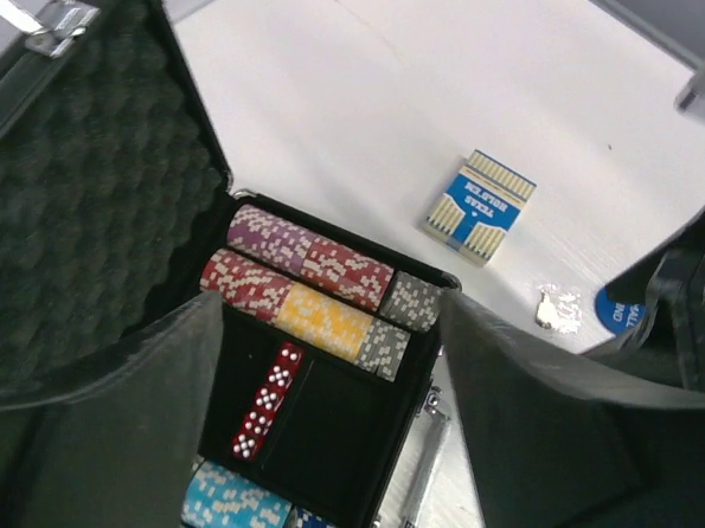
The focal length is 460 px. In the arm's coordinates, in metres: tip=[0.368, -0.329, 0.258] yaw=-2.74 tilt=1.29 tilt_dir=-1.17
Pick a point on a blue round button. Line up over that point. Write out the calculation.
Blue round button: pixel (617, 317)
Spot straight below the gripper: (331, 387)
Gap right in the image ≈ 0.247 m
Gap up in the image ≈ 0.056 m
Image right, in the arm's axes = (cos(yaw), sin(yaw)) = (cos(-2.74), sin(-2.74)) = (-0.920, -0.391)
Image up, in the arm's axes = (-sin(yaw), cos(yaw)) = (0.391, -0.920)
Move = gap right × image right + gap up × image up = 0.247 × (-0.920, -0.391) + 0.056 × (0.391, -0.920) = (-0.205, -0.148) m
New position = tip + move = (0.368, -0.329) + (-0.205, -0.148) = (0.163, -0.477) m
Distance to move = √((-0.205)² + (-0.148)²) = 0.253 m
Lined up before the move (within 0.02 m)? 0.253 ≥ 0.02, so no
